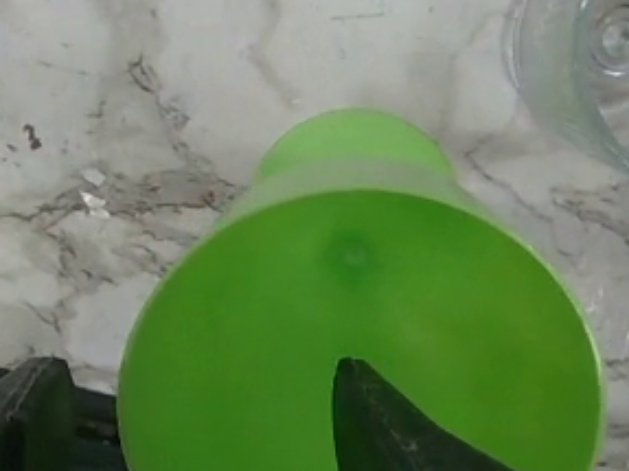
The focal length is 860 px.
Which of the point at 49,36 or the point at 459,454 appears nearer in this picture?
the point at 459,454

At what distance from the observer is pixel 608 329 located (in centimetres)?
31.6

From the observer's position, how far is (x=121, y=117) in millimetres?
303

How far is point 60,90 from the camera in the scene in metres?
0.302

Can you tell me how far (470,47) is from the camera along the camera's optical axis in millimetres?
295

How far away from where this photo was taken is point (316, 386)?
0.156 m

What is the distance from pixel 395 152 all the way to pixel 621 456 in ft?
0.475

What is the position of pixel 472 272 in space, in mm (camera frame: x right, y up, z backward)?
(26, -6, -147)

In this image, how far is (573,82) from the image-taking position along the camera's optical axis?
0.185m

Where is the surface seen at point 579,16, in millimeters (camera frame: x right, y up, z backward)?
(53, 44, -180)

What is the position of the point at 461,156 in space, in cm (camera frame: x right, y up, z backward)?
(5.0, 2.7, -30.3)

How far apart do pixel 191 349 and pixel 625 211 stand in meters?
0.205

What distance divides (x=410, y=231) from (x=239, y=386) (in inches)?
1.61

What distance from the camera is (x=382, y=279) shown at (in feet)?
0.490

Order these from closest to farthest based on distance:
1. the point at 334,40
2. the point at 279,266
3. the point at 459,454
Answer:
the point at 459,454, the point at 279,266, the point at 334,40

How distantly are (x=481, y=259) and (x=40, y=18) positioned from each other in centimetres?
21.1

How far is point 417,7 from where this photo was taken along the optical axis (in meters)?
0.292

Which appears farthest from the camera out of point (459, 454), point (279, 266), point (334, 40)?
point (334, 40)

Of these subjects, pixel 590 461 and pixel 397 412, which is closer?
pixel 397 412

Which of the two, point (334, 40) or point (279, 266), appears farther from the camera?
point (334, 40)

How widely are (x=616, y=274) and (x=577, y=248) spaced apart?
17mm

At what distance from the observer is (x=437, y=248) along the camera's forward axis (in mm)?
145
